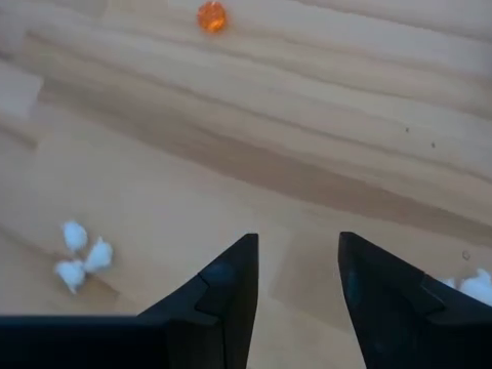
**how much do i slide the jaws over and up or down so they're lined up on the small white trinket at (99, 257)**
5.4 inches left / 3.1 inches down

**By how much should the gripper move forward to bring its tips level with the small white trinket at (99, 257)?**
approx. 4.5 inches

